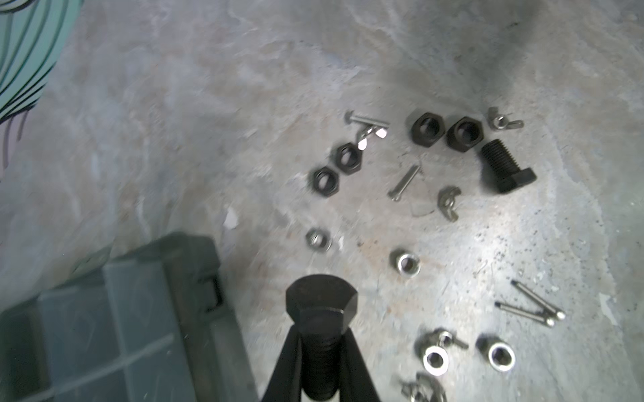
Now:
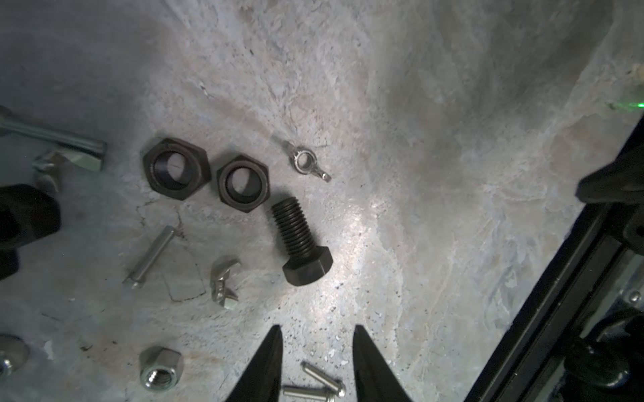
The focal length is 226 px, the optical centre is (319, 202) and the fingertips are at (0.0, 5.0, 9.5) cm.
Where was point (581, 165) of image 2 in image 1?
out of view
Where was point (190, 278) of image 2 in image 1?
[424, 201]
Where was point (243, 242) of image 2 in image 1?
[459, 176]
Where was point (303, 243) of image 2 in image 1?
[508, 163]
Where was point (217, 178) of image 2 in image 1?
[451, 131]
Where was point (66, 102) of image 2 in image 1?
[373, 109]
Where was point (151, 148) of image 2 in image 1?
[419, 118]
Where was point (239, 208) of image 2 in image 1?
[460, 149]
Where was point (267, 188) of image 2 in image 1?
[481, 133]
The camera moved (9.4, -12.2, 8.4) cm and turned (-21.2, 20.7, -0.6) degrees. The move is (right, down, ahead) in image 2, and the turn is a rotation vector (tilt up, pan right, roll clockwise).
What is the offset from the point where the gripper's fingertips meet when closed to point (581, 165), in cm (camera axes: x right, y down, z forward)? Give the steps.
In image 1: out of view, so can't triangulate
Depth: about 15.6 cm
Right of the camera = (x - centre x) * depth / focal length = (581 - 319) * 15.6 / 226 = 18.1 cm
Down from the camera = (y - centre y) * depth / focal length = (165 - 202) * 15.6 / 226 = -2.6 cm
From the fingertips = (right, down, depth) - fingertips = (18.1, -2.6, 15.6) - (0.0, 5.0, 9.5) = (18.1, -7.6, 6.1) cm
Between the fingers? no
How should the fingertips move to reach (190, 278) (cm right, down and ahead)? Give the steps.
In image 1: (424, 201)
Lens distortion: small
Without the rotation = (424, 201) rotated by (21.2, -20.7, 0.6) degrees = (339, 117)
Disparity in y = 117 - 278 = -161 px
Pixels from centre = 117 - 202 = -85 px
Depth = (focal length * move down - pixels from centre * move ahead) / disparity = (226 * (-12.2) - (-85) * 8.4) / (-161) = (-2757.2 - (-714)) / (-161) = -2043.2 / (-161) = 12.7 cm
Right of the camera: about -7.3 cm
Down from the camera: about 4.0 cm
From the fingertips = (right, down, depth) - fingertips = (-7.3, 4.0, 12.7) - (0.0, 5.0, 9.5) = (-7.3, -1.0, 3.2) cm
Between the fingers? no
